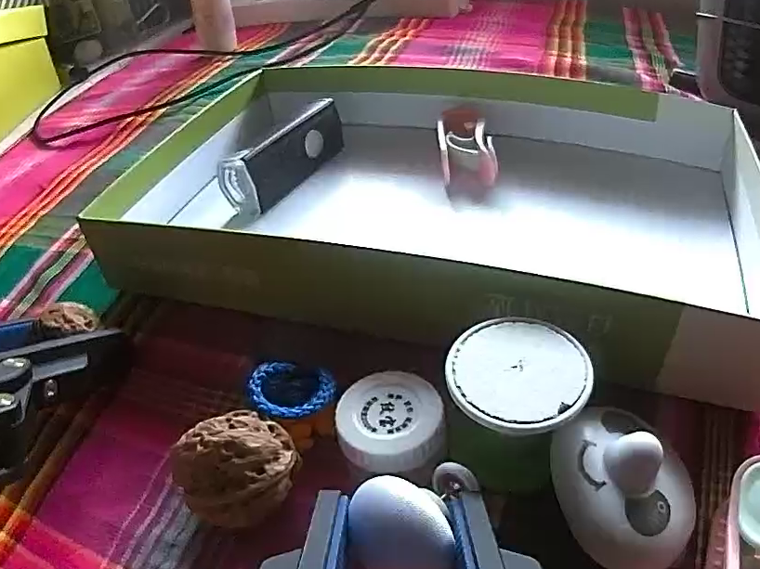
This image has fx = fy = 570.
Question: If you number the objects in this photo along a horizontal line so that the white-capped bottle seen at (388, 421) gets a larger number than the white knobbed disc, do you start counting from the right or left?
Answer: right

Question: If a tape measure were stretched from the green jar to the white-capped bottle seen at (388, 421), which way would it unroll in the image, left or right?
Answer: left

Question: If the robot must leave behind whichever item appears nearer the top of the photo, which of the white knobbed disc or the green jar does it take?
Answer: the white knobbed disc

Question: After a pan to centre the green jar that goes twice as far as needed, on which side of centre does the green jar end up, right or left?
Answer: left

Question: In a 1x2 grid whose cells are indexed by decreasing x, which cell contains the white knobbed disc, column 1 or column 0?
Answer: column 0

